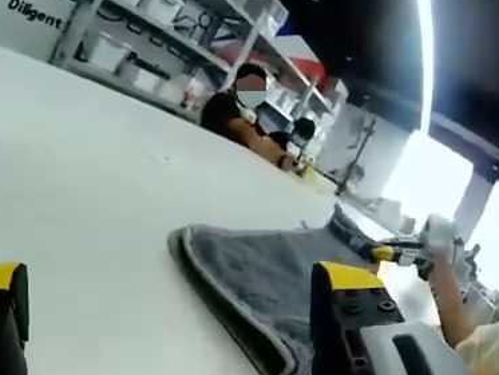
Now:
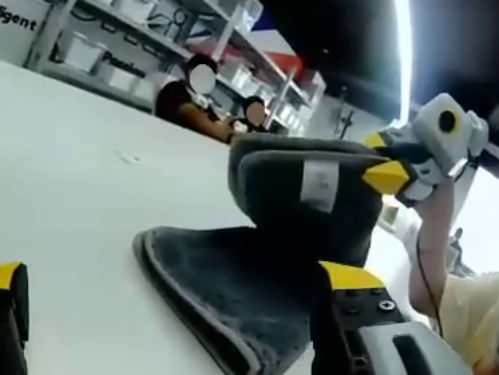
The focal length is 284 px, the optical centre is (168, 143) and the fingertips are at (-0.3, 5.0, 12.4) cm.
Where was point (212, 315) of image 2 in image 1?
[250, 313]
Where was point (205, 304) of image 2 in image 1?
[242, 302]
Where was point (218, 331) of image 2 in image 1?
[256, 329]
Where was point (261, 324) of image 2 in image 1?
[292, 323]
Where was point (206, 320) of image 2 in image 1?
[244, 318]
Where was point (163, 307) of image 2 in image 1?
[199, 304]
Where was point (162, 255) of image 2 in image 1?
[200, 251]
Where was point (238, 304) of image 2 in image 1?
[273, 303]
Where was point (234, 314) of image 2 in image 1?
[269, 312]
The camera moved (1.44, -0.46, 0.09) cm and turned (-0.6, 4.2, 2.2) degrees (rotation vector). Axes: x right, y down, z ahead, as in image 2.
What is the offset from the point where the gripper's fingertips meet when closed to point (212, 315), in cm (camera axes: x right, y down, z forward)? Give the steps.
In image 1: (250, 313)
Lens distortion: too large to triangulate
Depth: about 15.8 cm
Right of the camera: about 2.8 cm
Down from the camera: about 11.1 cm
Offset = (right, down, depth) - fingertips = (2.8, 11.1, 15.8) - (-0.3, 5.0, 12.4) = (3.1, 6.1, 3.4) cm
Between the fingers? no
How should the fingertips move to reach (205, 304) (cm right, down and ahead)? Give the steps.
In image 1: (242, 302)
Lens distortion: too large to triangulate
Depth: about 16.9 cm
Right of the camera: about 2.5 cm
Down from the camera: about 10.9 cm
Offset = (right, down, depth) - fingertips = (2.5, 10.9, 16.9) - (-0.3, 5.0, 12.4) = (2.8, 5.9, 4.5) cm
Between the fingers? no
